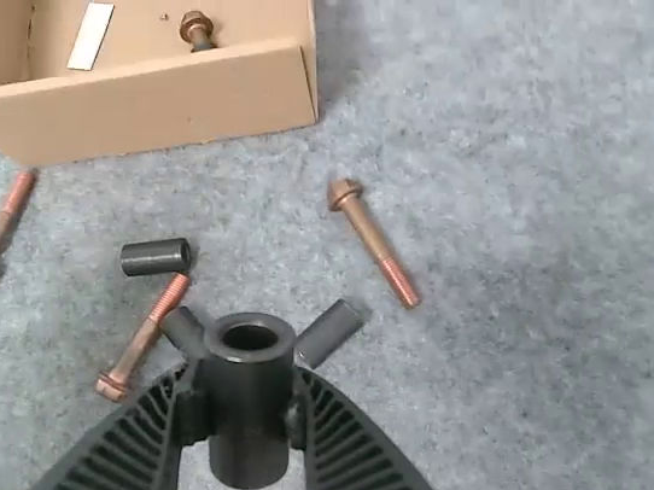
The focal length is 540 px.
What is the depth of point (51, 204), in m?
0.329
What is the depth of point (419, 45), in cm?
31.5
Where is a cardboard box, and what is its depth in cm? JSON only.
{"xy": [151, 95], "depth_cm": 27.4}
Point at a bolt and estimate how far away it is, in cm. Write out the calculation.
Position in the image: (344, 192)
Edges: (337, 181), (394, 291)
Apparent size = √((394 - 337)² + (291 - 181)²) = 124 px
Actual size ≈ 6.4 cm
Depth = focal length · actual size / apparent size = 540 · 6.4 / 124 = 27.9 cm
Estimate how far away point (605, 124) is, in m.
0.283
